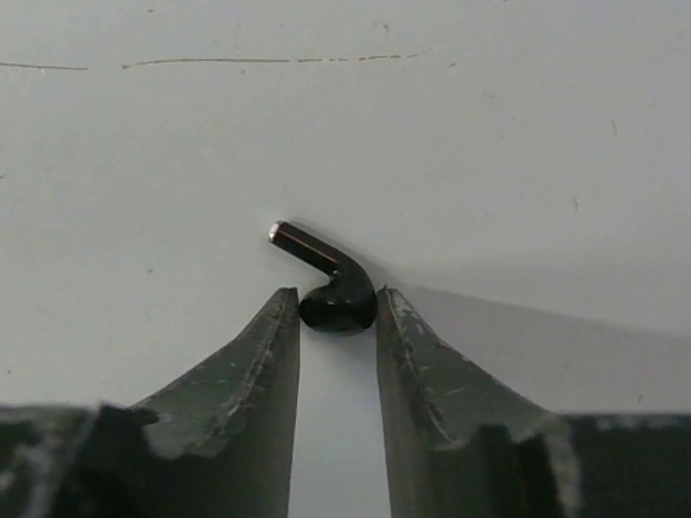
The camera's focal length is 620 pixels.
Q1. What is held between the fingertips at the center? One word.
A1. Earbud

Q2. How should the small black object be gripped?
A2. Hold it gently by its rounded end so it isn't crushed or dropped.

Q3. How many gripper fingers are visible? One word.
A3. Two

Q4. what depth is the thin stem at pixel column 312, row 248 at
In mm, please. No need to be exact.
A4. about 148 millimetres

